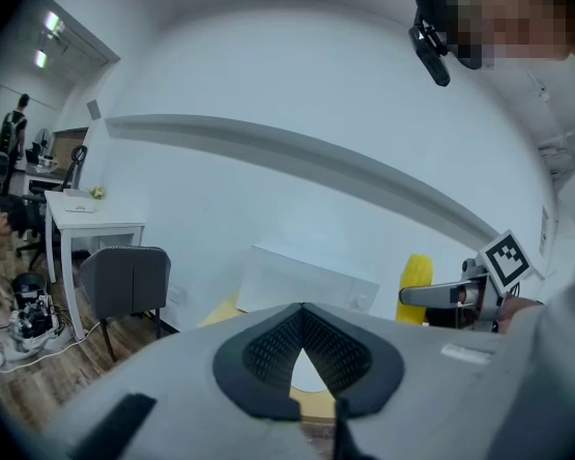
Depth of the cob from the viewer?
18 centimeters
